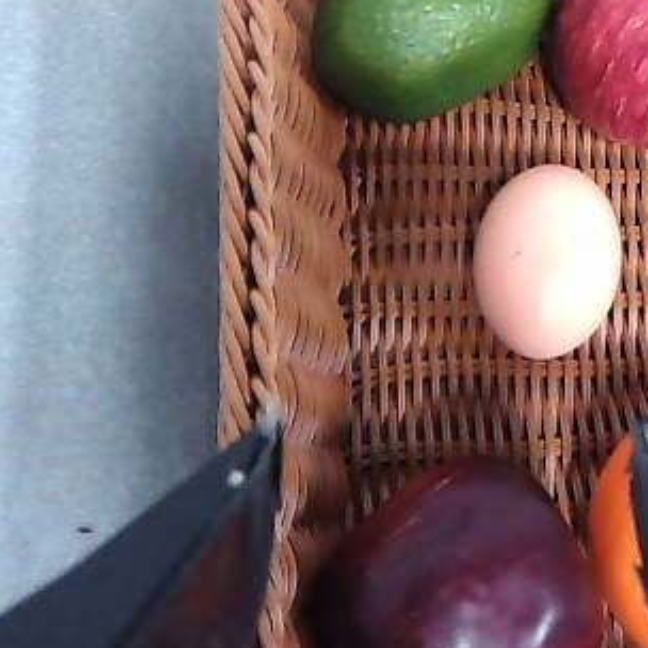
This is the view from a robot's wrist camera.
Input: Which side of the frame should the arm head for if it wants to avoid the green fruit located at (x=431, y=15): left or right? Format: JSON
Output: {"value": "left"}
Input: If a divider is placed between the egg located at (x=551, y=254) and the green fruit located at (x=431, y=15), on which side of it in the image does the egg located at (x=551, y=254) end up, right or left? Format: JSON
Output: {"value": "right"}
Input: If you swept your gaze across the photo from one side edge to the other, which edge, left or right, should you start from to reach the egg located at (x=551, y=254) as early as possible? Format: JSON
Output: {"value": "right"}
